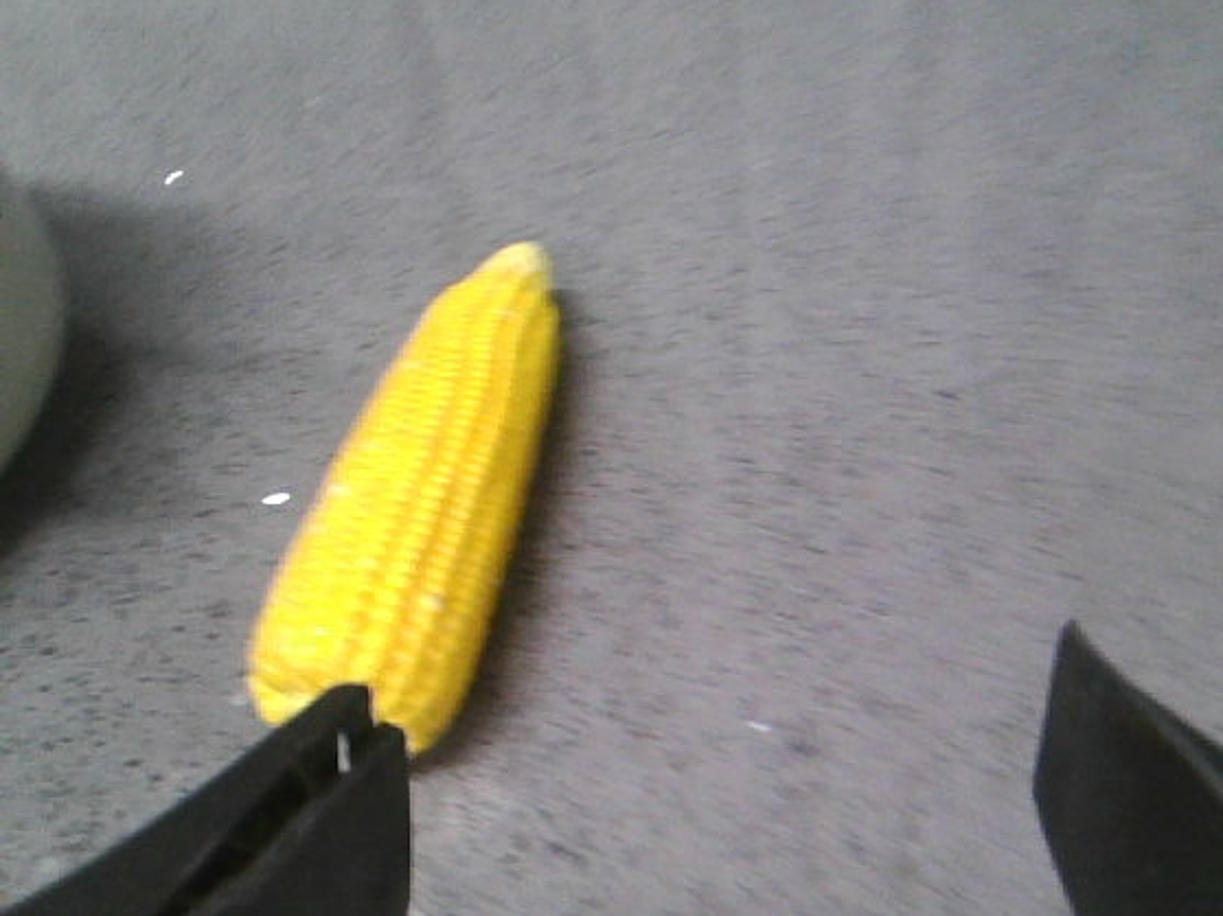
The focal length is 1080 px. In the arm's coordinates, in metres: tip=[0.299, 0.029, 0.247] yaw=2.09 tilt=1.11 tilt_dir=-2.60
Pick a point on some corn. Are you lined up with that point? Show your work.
Corn: at (417, 537)
Where the gripper would land if it went straight down: below the image
Offset right in the image: about -0.076 m
Offset up in the image: about 0.109 m
Image right, in the arm's axes = (cos(yaw), sin(yaw)) = (cos(2.09), sin(2.09)) = (-0.496, 0.868)
Image up, in the arm's axes = (-sin(yaw), cos(yaw)) = (-0.868, -0.496)
Move = offset right * image right + offset up * image up = -0.076 * (-0.496, 0.868) + 0.109 * (-0.868, -0.496) = (-0.057, -0.120) m
Goal = tip + move = (0.299, 0.029) + (-0.057, -0.120) = (0.242, -0.091) m
Distance to move = sqrt((-0.057)^2 + (-0.120)^2) = 0.133 m
Lined up (within 0.02 m)? 0.133 >= 0.02, so no
